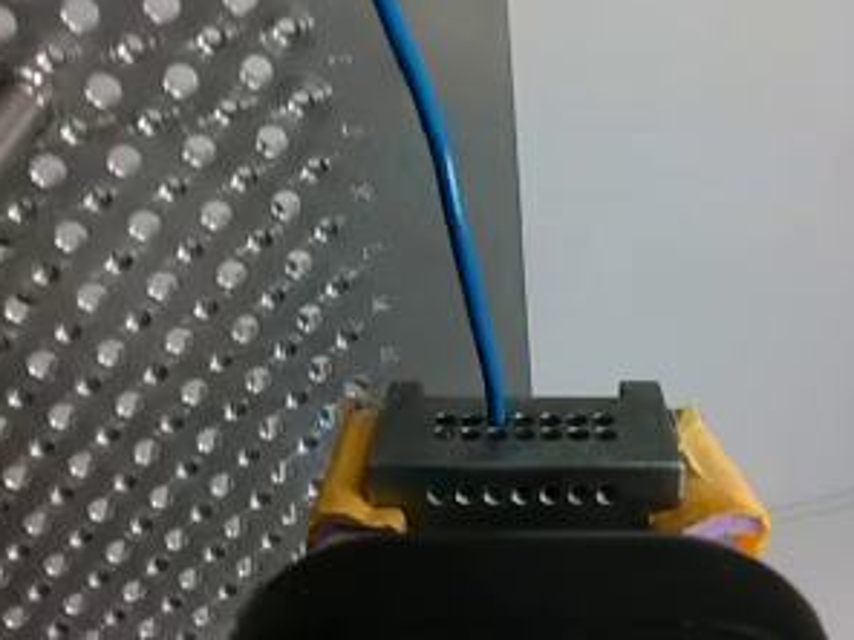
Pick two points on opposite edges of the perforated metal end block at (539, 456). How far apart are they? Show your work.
True size ≈ 4.0 cm
Opposite edges: (370, 456), (679, 456)
Apparent size = 679 − 370 = 309 px
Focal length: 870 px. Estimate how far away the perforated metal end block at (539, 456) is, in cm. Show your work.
Distance = focal length × true size ÷ apparent size = 870 × 4.0 ÷ 309 = 11.3 cm
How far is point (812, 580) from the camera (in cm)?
125.3
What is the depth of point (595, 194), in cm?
103.2
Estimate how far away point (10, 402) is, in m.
0.27
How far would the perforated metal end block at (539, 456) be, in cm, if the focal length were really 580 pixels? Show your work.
Distance = focal length × true size ÷ apparent size = 580 × 4.0 ÷ 309 = 7.5 cm
